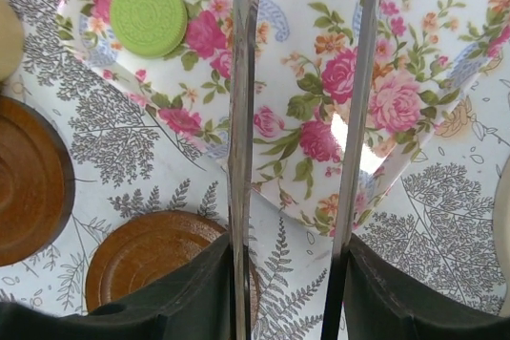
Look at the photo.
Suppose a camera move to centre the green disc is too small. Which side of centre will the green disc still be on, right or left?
Left.
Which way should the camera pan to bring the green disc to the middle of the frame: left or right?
Left.
